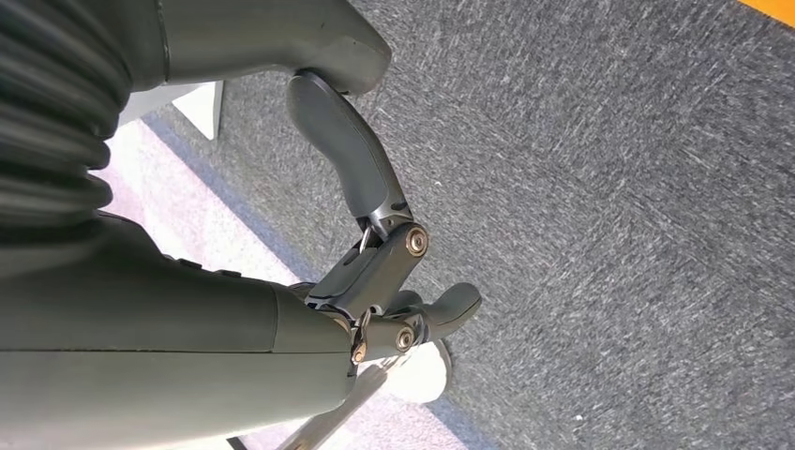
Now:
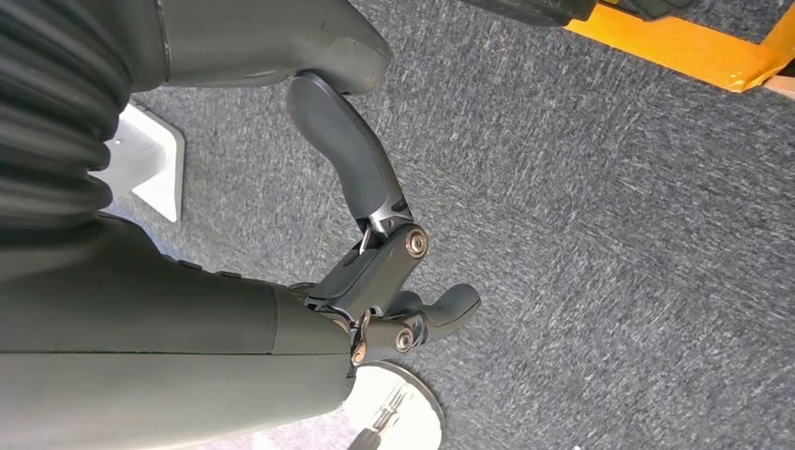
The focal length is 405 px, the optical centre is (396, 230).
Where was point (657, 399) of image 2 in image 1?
[673, 386]
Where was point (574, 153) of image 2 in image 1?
[637, 113]
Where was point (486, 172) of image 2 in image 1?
[533, 124]
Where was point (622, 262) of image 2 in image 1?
[666, 241]
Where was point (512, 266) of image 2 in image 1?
[545, 228]
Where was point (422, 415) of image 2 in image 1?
[430, 361]
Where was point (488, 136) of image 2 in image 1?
[543, 83]
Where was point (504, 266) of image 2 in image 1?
[537, 227]
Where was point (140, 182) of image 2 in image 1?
[181, 94]
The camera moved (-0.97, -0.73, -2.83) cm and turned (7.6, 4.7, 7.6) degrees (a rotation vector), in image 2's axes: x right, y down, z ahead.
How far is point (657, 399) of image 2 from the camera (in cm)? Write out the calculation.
Same point in image 1: (673, 386)
Lens distortion: small
Without the rotation = (673, 386) rotated by (-7.6, -4.7, -7.6) degrees = (661, 404)
Parallax in y = 404 - 399 = 5 px, too small to triangulate
Estimated depth ≈ 77.7 cm
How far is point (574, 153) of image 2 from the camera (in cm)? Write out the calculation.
Same point in image 1: (637, 113)
Lens distortion: small
Without the rotation = (637, 113) rotated by (-7.6, -4.7, -7.6) degrees = (575, 147)
Parallax in y = 147 - 153 = -6 px, too small to triangulate
Estimated depth ≈ 70.7 cm
